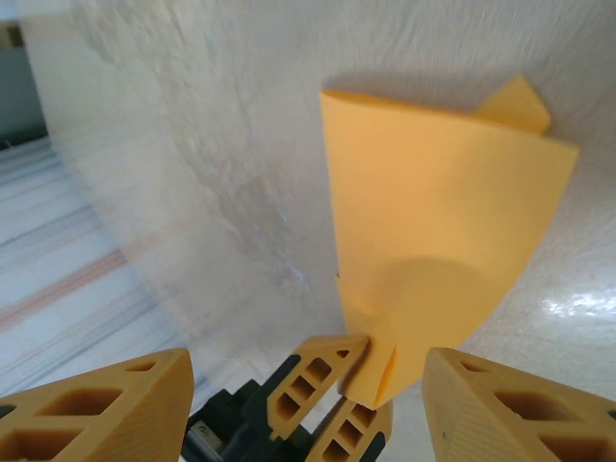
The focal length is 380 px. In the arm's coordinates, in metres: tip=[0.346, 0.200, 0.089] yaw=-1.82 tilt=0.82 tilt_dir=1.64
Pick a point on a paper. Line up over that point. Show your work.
Paper: at (432, 221)
Spot straight below the gripper: (454, 234)
Offset right in the image ≈ -0.009 m
Offset up in the image ≈ 0.001 m
Image right, in the arm's axes = (cos(yaw), sin(yaw)) = (cos(-1.82), sin(-1.82)) = (-0.247, -0.969)
Image up, in the arm's axes = (-sin(yaw), cos(yaw)) = (0.969, -0.247)
Move = offset right · image right + offset up · image up = -0.009 · (-0.247, -0.969) + 0.001 · (0.969, -0.247) = (0.003, 0.008) m
Goal = tip + move = (0.346, 0.200) + (0.003, 0.008) = (0.349, 0.208) m
Distance to move = √(0.003² + 0.008²) = 0.009 m
Lined up to begin with (within 0.02 m)? 0.009 < 0.02, so yes
